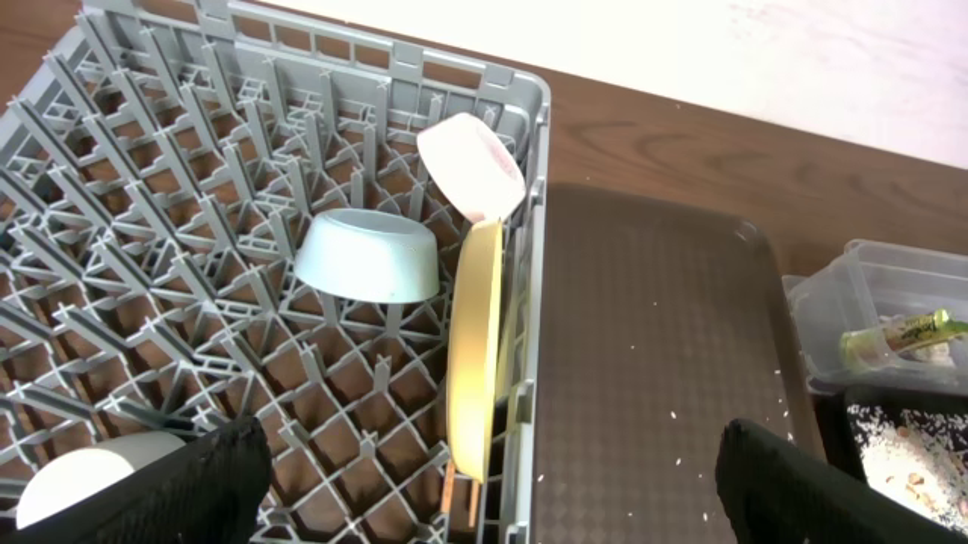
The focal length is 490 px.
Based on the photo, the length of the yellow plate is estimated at 15.2 centimetres.
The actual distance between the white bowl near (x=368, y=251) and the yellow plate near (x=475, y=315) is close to 11.8 centimetres.
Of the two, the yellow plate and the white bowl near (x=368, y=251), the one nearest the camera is the yellow plate.
